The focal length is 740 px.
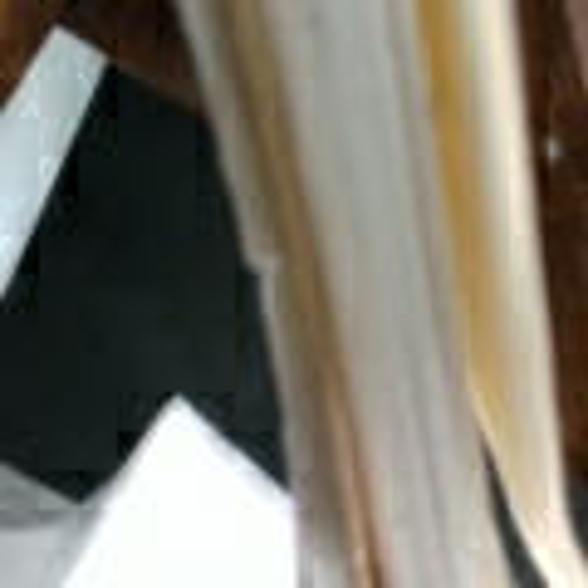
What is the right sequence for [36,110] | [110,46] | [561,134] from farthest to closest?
[36,110], [110,46], [561,134]

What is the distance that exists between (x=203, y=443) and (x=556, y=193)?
0.148 metres

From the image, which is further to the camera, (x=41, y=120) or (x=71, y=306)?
(x=71, y=306)

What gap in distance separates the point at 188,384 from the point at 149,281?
0.309 feet

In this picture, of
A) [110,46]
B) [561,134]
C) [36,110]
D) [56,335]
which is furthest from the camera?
[56,335]

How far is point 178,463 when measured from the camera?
261 millimetres

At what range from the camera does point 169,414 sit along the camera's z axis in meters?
0.268

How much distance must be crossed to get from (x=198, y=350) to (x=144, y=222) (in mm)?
116

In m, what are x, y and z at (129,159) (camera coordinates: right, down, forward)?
(-0.148, -0.124, 0.587)

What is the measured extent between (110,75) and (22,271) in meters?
0.149

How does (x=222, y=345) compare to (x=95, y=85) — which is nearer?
(x=95, y=85)

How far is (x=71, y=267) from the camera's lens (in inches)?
21.44

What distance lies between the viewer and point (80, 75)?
18.90 inches

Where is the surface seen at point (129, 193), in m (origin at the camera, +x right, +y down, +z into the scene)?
(-0.151, -0.100, 0.600)

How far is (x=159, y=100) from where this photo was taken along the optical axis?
583 millimetres

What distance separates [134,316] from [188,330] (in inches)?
1.81

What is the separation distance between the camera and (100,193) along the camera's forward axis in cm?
55.7

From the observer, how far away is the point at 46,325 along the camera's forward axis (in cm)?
53.8

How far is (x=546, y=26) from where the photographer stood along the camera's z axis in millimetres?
211

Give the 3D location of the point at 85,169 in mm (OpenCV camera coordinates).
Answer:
(-163, -104, 526)

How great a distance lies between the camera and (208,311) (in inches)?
24.67

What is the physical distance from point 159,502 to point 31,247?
0.997ft
